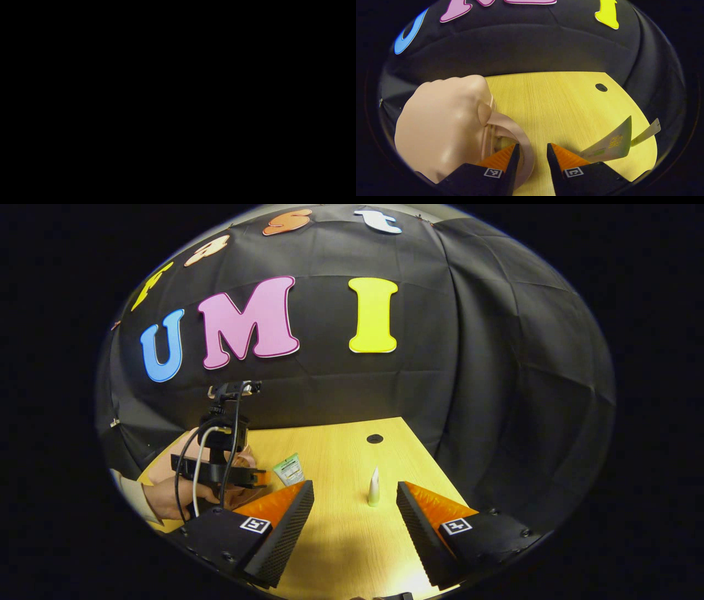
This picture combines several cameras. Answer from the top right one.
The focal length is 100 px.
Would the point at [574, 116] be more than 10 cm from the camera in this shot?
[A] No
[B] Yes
B
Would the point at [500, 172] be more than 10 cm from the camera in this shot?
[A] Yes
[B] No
B
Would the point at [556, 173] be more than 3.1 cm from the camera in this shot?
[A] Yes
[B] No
A
